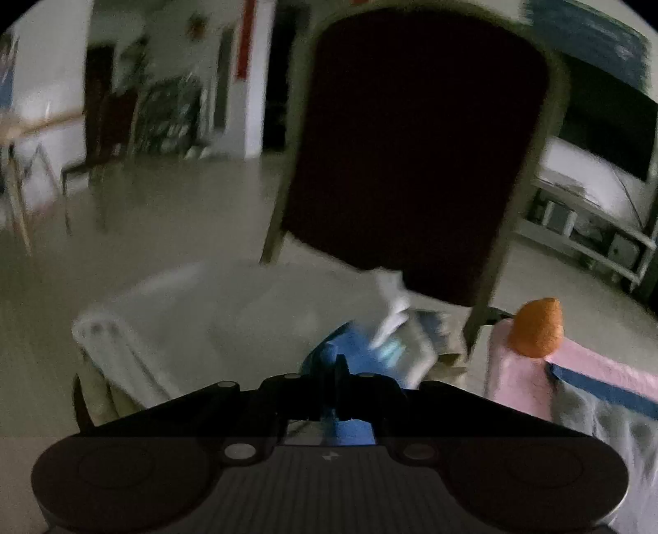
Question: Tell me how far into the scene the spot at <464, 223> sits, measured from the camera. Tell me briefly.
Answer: The spot at <464, 223> is at a depth of 354 mm.

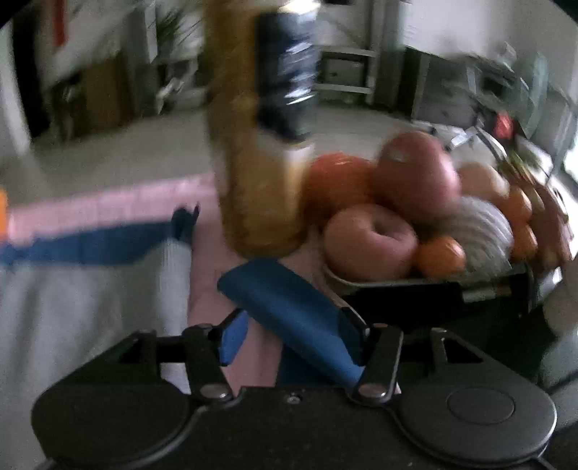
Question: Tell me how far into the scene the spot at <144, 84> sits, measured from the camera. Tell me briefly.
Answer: The spot at <144, 84> is at a depth of 1499 mm.

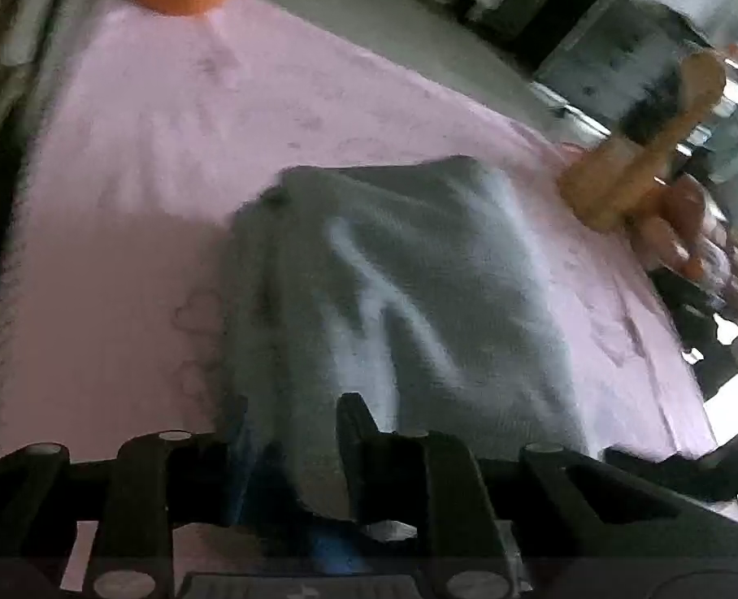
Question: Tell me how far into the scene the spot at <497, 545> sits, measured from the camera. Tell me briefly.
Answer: The spot at <497, 545> is at a depth of 69 mm.

